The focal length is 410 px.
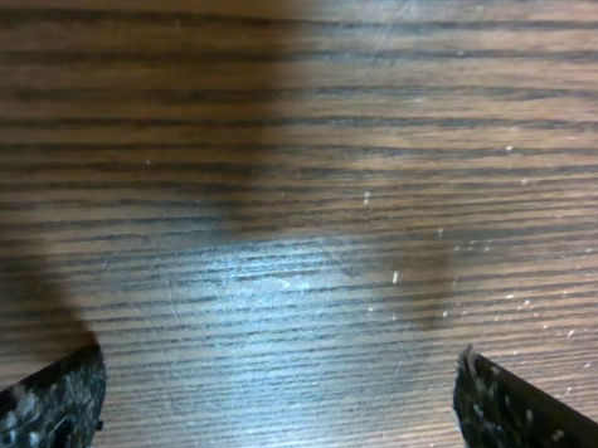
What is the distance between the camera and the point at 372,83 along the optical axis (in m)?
0.073

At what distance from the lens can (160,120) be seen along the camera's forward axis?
7.0 centimetres

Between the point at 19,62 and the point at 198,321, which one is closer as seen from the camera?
the point at 19,62

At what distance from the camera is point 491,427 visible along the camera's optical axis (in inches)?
3.19

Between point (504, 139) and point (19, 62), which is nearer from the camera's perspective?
point (19, 62)

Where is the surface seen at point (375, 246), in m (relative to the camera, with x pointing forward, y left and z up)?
(0.090, -0.017, -0.005)

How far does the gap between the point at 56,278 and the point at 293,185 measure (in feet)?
0.171

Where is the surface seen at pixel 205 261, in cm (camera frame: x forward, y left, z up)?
(8.5, 2.0, -0.8)

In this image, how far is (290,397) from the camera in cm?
11.0

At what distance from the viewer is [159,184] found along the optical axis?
75 mm

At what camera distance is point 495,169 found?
0.281ft

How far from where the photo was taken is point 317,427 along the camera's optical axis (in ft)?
0.390

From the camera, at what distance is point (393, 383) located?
0.114m

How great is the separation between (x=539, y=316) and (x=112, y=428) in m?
0.117

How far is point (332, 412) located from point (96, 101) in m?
0.099

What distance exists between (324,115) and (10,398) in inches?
2.81

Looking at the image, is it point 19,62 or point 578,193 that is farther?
point 578,193

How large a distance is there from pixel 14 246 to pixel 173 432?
6.6 centimetres

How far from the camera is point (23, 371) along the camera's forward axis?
91 mm

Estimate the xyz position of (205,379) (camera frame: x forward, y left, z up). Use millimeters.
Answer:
(102, 24, -39)

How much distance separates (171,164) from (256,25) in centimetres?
2.8
